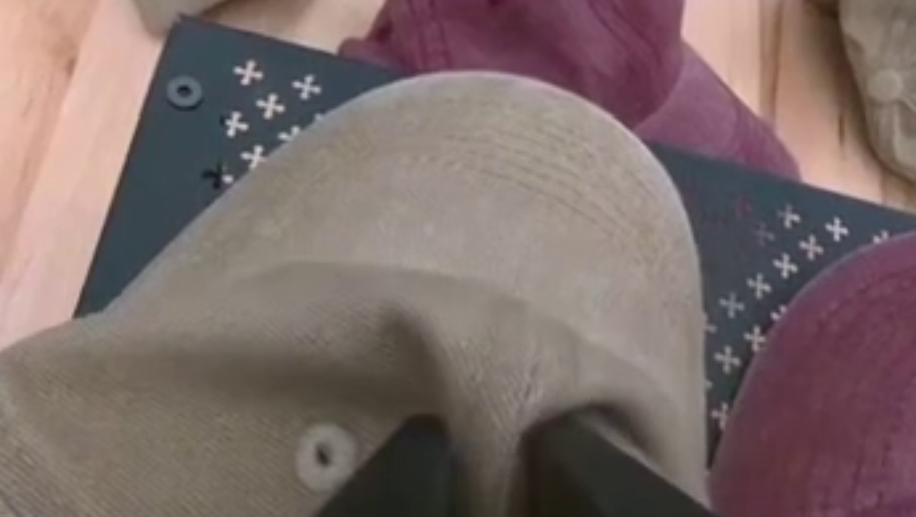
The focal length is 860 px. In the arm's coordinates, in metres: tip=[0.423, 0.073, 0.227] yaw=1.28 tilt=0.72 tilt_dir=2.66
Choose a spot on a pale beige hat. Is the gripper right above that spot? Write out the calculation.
Pale beige hat: at (438, 269)
Where the gripper would land: (495, 448)
Error right in the image ≈ -0.009 m
Error up in the image ≈ 0.021 m
Image right, in the arm's axes = (cos(yaw), sin(yaw)) = (cos(1.28), sin(1.28)) = (0.287, 0.958)
Image up, in the arm's axes = (-sin(yaw), cos(yaw)) = (-0.958, 0.287)
Move = error right * image right + error up * image up = -0.009 * (0.287, 0.958) + 0.021 * (-0.958, 0.287) = (-0.023, -0.003) m
Target = tip + move = (0.423, 0.073) + (-0.023, -0.003) = (0.400, 0.070) m
Distance to move = sqrt((-0.023)^2 + (-0.003)^2) = 0.023 m
Lined up (within 0.02 m)? 0.023 >= 0.02, so no
